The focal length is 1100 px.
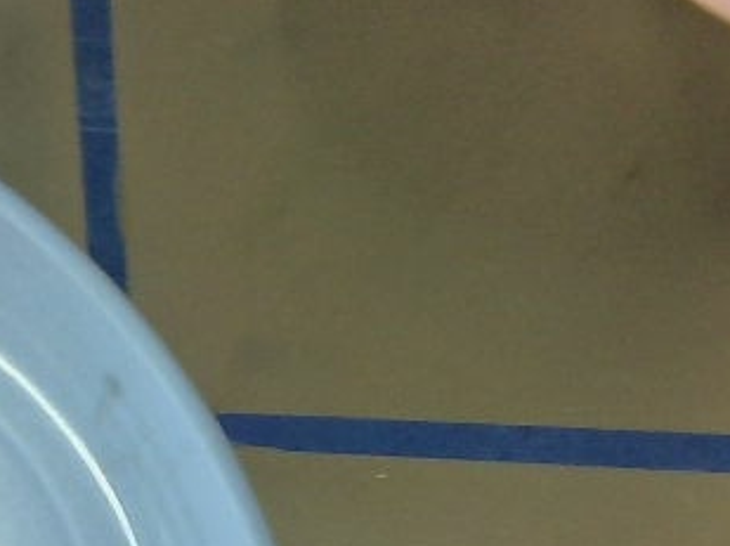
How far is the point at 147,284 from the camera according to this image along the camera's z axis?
273 millimetres

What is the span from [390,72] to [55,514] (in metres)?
0.13

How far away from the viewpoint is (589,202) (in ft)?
0.86

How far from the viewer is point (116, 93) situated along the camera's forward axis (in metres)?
0.27

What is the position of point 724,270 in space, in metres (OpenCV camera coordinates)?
(0.081, 0.000, 0.264)

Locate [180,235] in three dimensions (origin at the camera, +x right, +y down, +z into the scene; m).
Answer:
(-0.045, -0.010, 0.270)

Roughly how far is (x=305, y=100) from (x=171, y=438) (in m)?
0.11

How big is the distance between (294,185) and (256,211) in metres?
0.01

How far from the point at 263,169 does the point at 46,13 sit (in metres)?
0.06

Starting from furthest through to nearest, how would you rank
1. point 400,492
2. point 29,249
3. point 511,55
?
point 400,492, point 511,55, point 29,249

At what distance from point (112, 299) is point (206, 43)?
0.10m

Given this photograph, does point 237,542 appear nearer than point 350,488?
Yes

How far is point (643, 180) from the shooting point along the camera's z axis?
26.2 centimetres

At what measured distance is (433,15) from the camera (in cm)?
25.7

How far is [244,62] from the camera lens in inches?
10.29

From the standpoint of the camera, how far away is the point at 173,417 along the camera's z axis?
0.18 metres

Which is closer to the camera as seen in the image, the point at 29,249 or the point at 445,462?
the point at 29,249

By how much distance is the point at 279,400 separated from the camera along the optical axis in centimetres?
27.6

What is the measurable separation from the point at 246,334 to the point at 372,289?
0.109ft

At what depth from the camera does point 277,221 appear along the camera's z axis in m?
0.27

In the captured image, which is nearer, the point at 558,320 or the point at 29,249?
the point at 29,249

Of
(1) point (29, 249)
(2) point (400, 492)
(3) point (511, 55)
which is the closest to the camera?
(1) point (29, 249)

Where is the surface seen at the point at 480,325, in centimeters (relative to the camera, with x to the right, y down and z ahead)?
(2.7, 1.3, 26.9)
